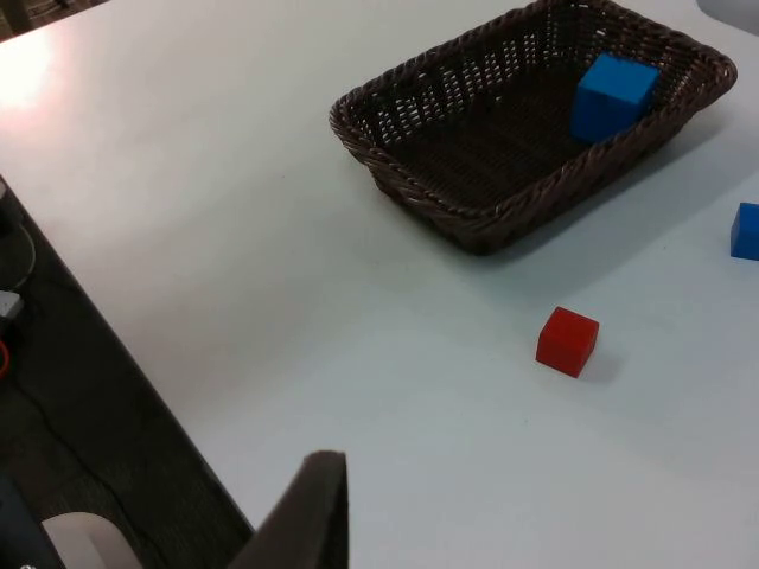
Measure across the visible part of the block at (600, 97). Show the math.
True span ≈ 5.5 cm
Edge pixels: (576, 89), (643, 113)
Span in the image = √((643 - 576)² + (113 - 89)²) = 71 px
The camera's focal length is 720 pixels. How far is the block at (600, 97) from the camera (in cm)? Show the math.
Depth = focal length × true span / span in the image = 720 × 5.5 / 71 = 55.8 cm
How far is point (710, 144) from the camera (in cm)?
61.3
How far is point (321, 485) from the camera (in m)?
0.099
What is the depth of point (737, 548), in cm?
38.6
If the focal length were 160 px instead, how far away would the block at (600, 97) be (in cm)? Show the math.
Depth = focal length × true span / span in the image = 160 × 5.5 / 71 = 12.4 cm
